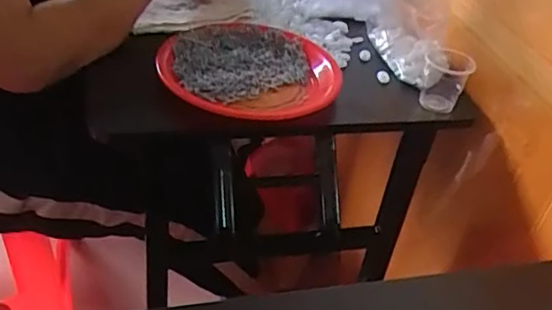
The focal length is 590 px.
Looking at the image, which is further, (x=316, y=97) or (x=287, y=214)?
(x=287, y=214)

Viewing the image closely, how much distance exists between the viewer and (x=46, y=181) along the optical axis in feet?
2.886

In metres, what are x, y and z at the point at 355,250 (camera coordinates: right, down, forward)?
(0.126, 0.152, 0.936)

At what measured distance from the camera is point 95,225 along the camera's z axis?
101.2 centimetres

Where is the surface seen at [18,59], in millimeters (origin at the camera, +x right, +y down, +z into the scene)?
(-311, -116, 708)

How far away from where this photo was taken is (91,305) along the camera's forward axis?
154.2cm

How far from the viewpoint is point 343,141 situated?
4.385 ft

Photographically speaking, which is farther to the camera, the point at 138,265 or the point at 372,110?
the point at 138,265

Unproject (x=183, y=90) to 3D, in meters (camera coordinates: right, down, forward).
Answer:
(-0.112, -0.078, 0.709)

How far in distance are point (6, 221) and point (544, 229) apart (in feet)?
2.595

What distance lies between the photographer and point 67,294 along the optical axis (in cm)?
116.4

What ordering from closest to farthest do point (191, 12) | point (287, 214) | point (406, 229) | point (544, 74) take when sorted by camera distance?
point (544, 74) < point (191, 12) < point (406, 229) < point (287, 214)

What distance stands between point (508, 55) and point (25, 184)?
0.725 meters

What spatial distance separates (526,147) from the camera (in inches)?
28.73

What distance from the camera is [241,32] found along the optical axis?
87.3 centimetres

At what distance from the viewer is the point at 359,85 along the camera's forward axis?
2.731 ft

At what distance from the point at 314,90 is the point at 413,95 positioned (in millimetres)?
156

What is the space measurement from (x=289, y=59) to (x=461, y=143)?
285 millimetres

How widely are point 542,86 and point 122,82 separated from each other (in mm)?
538

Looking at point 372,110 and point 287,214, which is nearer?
point 372,110

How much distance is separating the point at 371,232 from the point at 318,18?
14.25 inches

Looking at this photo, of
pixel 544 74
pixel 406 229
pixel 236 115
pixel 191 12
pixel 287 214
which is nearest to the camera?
pixel 236 115

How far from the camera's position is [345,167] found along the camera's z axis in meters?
1.414
